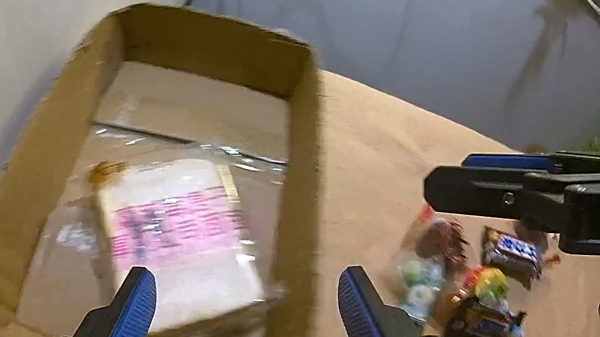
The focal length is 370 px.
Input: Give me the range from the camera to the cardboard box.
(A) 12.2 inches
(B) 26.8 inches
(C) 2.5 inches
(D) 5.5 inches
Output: A
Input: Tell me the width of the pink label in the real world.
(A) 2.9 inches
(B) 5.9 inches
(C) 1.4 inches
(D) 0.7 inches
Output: C
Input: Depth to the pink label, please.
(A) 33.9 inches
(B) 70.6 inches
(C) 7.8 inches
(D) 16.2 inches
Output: C
